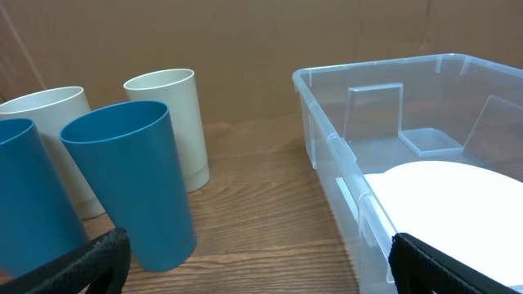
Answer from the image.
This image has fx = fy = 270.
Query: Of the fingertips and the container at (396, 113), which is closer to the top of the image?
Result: The container at (396, 113)
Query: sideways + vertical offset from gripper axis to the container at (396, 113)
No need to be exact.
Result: 23 cm to the right and 7 cm down
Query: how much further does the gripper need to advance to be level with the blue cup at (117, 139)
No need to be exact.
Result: Roughly 11 cm
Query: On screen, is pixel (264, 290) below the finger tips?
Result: Yes
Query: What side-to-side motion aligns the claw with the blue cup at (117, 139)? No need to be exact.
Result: 11 cm to the left
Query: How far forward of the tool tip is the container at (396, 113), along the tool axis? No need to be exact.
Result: Roughly 36 cm
